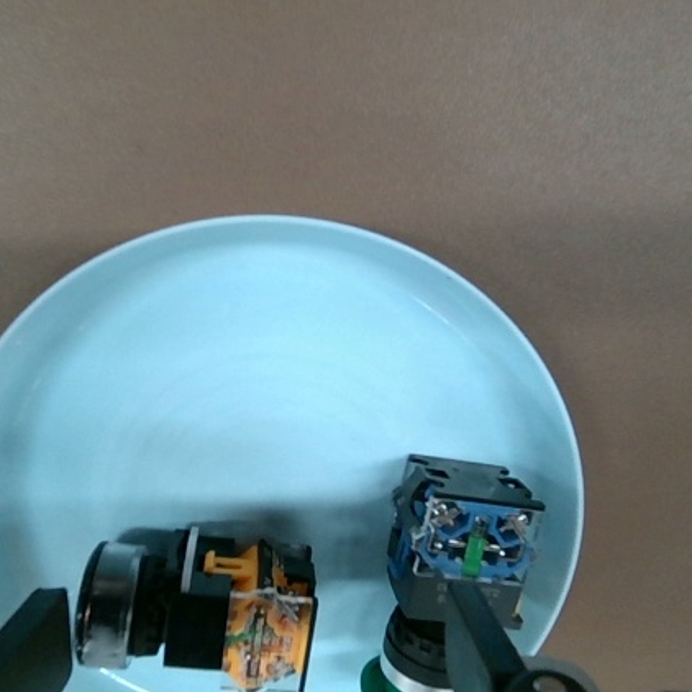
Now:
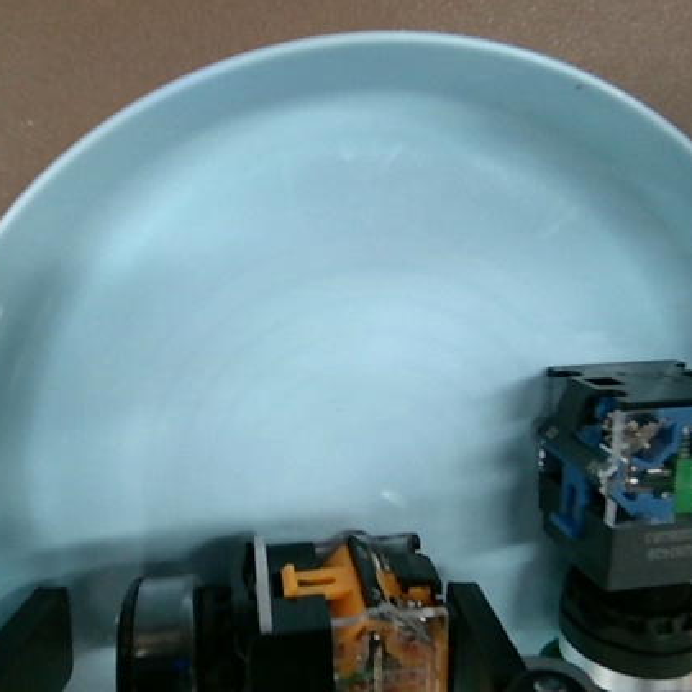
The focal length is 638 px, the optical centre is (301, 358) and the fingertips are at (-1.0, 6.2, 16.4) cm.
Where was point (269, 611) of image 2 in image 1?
[189, 578]
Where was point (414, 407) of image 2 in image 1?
[310, 461]
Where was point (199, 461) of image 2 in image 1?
[153, 465]
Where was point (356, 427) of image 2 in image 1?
[267, 467]
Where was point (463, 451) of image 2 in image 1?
[340, 501]
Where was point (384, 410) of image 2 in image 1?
[288, 460]
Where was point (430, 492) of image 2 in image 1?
[312, 526]
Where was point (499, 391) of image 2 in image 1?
[374, 463]
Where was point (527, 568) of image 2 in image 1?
[373, 595]
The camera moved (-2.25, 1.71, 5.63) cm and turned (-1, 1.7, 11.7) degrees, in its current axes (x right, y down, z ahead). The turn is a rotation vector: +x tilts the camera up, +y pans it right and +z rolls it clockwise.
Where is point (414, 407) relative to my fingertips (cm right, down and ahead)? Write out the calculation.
Match in image 1: (310, 461)
Lens distortion: small
With the camera's turn undone = (310, 461) rotated by (1, -1.7, -11.7) degrees = (311, 448)
Disparity in x = 311 − 414 = -103 px
Pixels from centre = 311 − 301 = 10 px
Depth = (focal length × move right − pixels from centre × move ahead) ÷ disparity = (638 × (-2.25) − 10 × 5.63) ÷ (-103) = (-1435.5 − 56.3) ÷ (-103) = -1491.8 ÷ (-103) = 14.5 cm
Right of the camera = (x − centre x) × depth ÷ focal length = (414 − 301) × 14.5 ÷ 638 = 2.6 cm
Down from the camera = (y − centre y) × depth ÷ focal length = (407 − 358) × 14.5 ÷ 638 = 1.1 cm
From the fingertips = (right, down, depth) − fingertips = (2.6, 1.1, 14.5) − (-1.0, 6.2, 16.4) = (3.6, -5.1, -1.9) cm
Is that point where the fingertips would close? no
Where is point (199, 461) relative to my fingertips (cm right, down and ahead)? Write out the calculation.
Match in image 1: (153, 465)
Lens distortion: small
With the camera's turn undone = (153, 465) rotated by (1, -1.7, -11.7) degrees = (157, 484)
Disparity in x = 157 − 199 = -42 px
Pixels from centre = 157 − 301 = -144 px
Depth = (focal length × move right − pixels from centre × move ahead) ÷ disparity = (638 × (-2.25) − (-144) × 5.63) ÷ (-42) = (-1435.5 − (-810.72)) ÷ (-42) = -624.78 ÷ (-42) = 14.9 cm
Right of the camera = (x − centre x) × depth ÷ focal length = (199 − 301) × 14.9 ÷ 638 = -2.4 cm
Down from the camera = (y − centre y) × depth ÷ focal length = (461 − 358) × 14.9 ÷ 638 = 2.4 cm
From the fingertips = (right, down, depth) − fingertips = (-2.4, 2.4, 14.9) − (-1.0, 6.2, 16.4) = (-1.4, -3.8, -1.5) cm
Is that point where the fingertips would close? no
